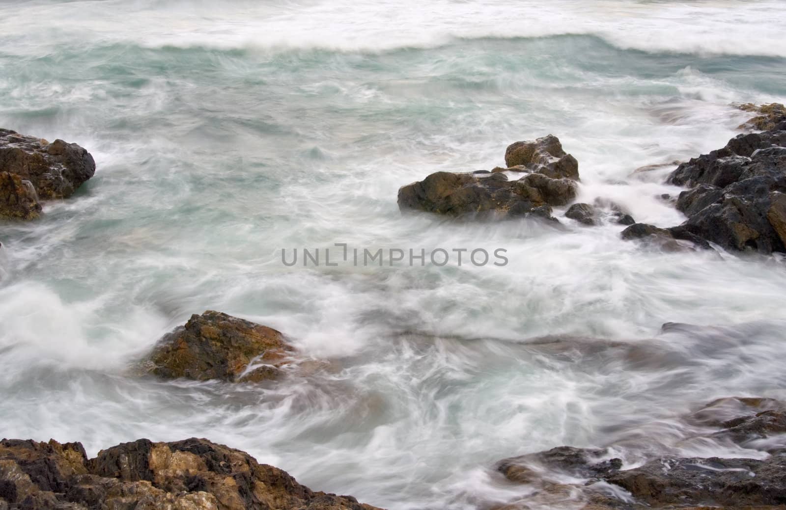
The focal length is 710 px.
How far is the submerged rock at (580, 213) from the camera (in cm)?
855.5
